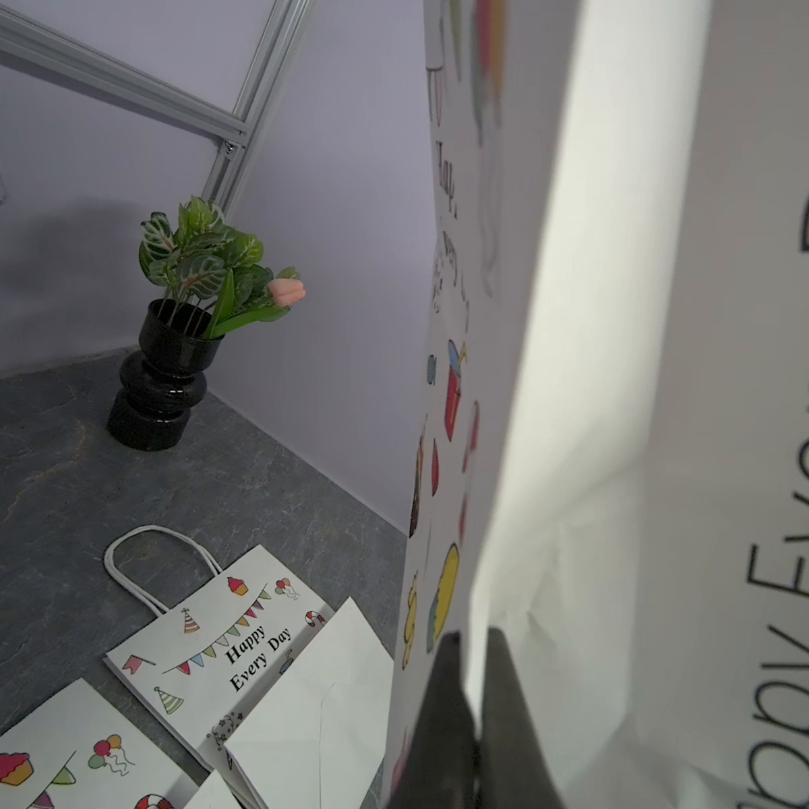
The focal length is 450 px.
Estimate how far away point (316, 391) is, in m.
0.80
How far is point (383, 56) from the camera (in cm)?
68.8
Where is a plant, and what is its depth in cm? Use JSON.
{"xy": [200, 259], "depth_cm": 57.6}
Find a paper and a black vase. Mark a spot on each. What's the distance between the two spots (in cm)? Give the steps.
Paper: pixel (303, 748), depth ≈ 43.8 cm
Black vase: pixel (164, 383), depth ≈ 59.9 cm
Difference in the image plane ≈ 41.2 cm
Depth difference = 59.9 - 43.8 = 16.1 cm
Straight-line distance = √(difference in the image plane² + depth difference²) = √(41.2² + 16.1²) = 44.2 cm
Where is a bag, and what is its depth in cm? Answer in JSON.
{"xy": [200, 664], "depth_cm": 45.7}
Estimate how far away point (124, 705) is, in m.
0.40
